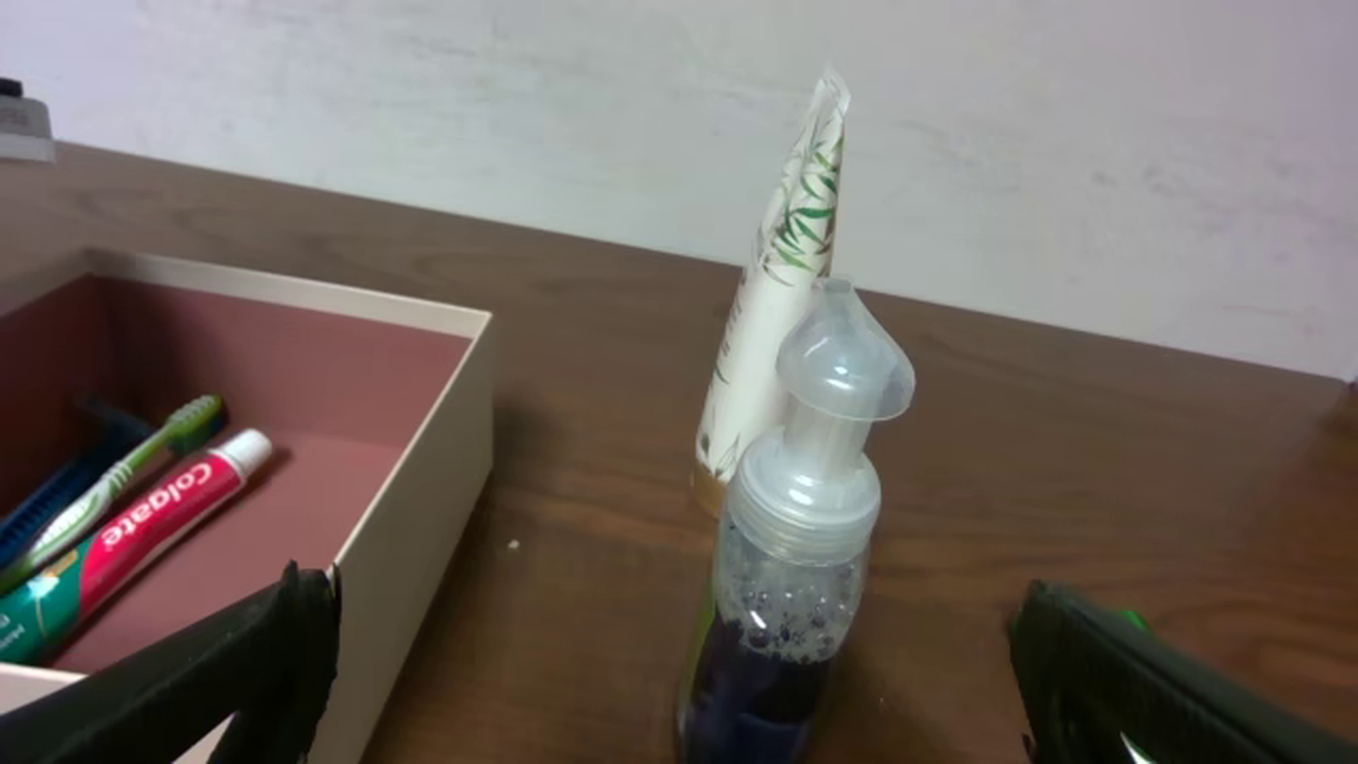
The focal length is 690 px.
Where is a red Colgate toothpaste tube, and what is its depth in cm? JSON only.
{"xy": [45, 608], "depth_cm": 23.6}
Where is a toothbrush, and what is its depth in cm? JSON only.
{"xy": [196, 423], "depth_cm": 31.2}
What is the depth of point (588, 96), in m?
0.528
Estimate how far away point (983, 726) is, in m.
0.272
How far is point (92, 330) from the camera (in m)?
0.290
